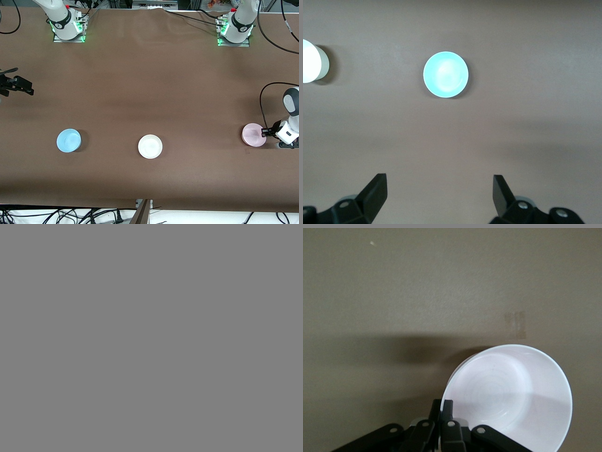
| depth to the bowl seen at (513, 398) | 18.6 centimeters |
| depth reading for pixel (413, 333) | 17.9 centimeters |
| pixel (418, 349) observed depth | 18.1 centimeters |
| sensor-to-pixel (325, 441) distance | 17.9 centimeters |
